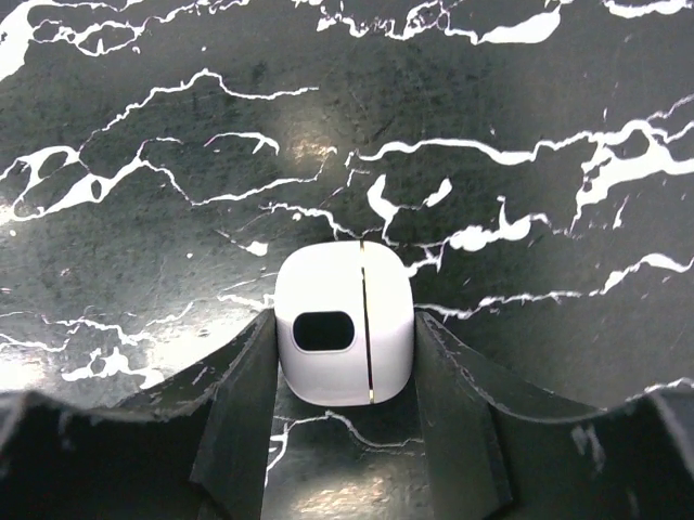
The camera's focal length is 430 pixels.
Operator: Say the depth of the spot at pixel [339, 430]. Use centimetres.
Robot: 15.7 centimetres.
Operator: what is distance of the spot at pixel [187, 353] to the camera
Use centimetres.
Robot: 15.9 centimetres.
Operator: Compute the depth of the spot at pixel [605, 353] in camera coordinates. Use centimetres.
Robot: 14.9 centimetres.
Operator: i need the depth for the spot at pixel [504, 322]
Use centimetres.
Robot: 15.1 centimetres.
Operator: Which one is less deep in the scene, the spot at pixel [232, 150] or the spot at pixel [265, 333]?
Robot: The spot at pixel [265, 333].
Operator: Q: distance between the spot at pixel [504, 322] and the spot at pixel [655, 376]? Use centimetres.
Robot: 5.6 centimetres.
